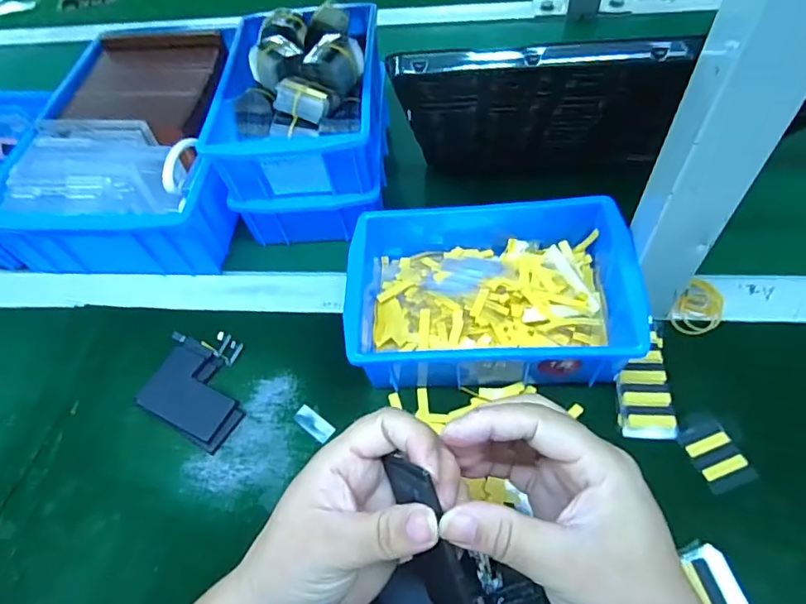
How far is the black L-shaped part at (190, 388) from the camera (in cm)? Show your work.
Edge pixels: (231, 335), (170, 425)
True size ≈ 8.5 cm
Size in pixels = √((231 − 170)² + (425 − 335)²) = 109 px
Focal length ≈ 510 px
Depth = focal length × true size / size in pixels = 510 × 8.5 / 109 = 39.8 cm
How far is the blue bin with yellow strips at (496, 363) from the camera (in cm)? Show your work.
Edge pixels: (343, 298), (646, 290)
True size ≈ 23.5 cm
Size in pixels = √((646 − 343)² + (298 − 290)²) = 303 px
Depth = focal length × true size / size in pixels = 510 × 23.5 / 303 = 39.6 cm
